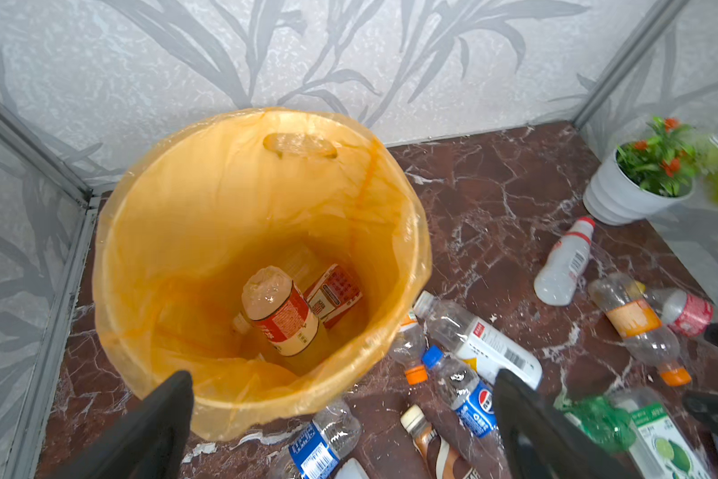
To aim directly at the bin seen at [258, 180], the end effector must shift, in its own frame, down.
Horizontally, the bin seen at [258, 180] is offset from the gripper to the left.
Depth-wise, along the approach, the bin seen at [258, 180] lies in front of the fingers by 305 mm.
